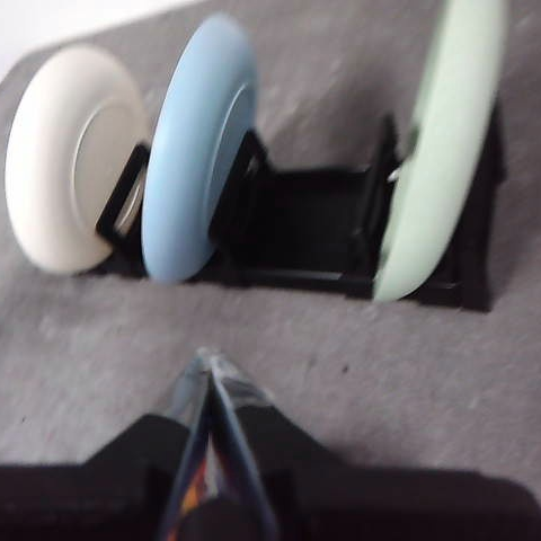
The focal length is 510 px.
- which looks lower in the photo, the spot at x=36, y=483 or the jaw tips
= the spot at x=36, y=483
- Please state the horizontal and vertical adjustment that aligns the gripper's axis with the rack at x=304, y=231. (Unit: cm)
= 7.9 right and 5.2 down
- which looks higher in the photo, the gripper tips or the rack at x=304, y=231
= the rack at x=304, y=231
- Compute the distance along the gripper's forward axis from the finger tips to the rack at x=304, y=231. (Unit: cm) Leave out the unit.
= 29.3
